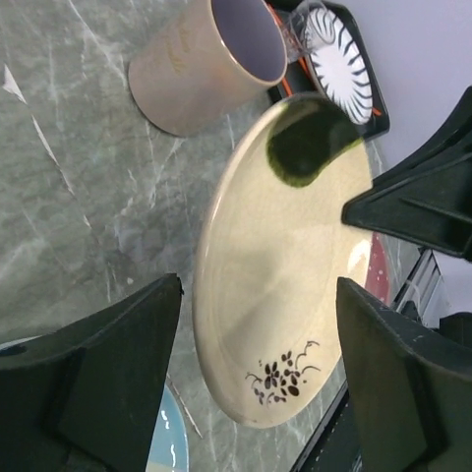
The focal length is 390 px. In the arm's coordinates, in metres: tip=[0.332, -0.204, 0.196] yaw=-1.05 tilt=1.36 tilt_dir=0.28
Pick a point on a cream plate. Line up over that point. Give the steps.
Cream plate: at (275, 248)
Spot straight below the gripper: (235, 289)
Gap right in the image ≈ 0.026 m
Gap up in the image ≈ 0.025 m
Image right, in the arm's axes = (cos(yaw), sin(yaw)) = (cos(-1.05), sin(-1.05)) = (0.498, -0.867)
Image up, in the arm's axes = (-sin(yaw), cos(yaw)) = (0.867, 0.498)
Move = gap right · image right + gap up · image up = 0.026 · (0.498, -0.867) + 0.025 · (0.867, 0.498) = (0.035, -0.010) m
Target = tip + move = (0.332, -0.204) + (0.035, -0.010) = (0.367, -0.214) m
Distance to move = √(0.035² + (-0.010)²) = 0.036 m
Lined up already (within 0.02 m)? 0.036 ≥ 0.02, so no
